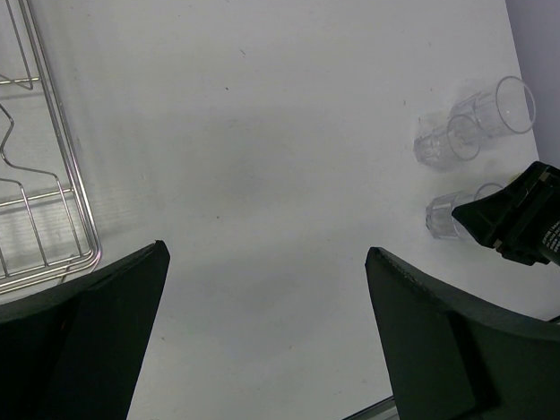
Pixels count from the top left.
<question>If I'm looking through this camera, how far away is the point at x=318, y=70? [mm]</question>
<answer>approximately 474 mm</answer>
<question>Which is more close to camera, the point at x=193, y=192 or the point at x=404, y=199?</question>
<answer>the point at x=193, y=192</answer>
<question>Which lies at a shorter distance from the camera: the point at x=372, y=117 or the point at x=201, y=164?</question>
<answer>the point at x=201, y=164</answer>
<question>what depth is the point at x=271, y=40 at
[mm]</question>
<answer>approximately 452 mm</answer>
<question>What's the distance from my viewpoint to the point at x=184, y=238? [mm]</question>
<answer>approximately 388 mm</answer>
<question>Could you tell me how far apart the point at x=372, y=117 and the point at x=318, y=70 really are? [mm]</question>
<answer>approximately 101 mm</answer>
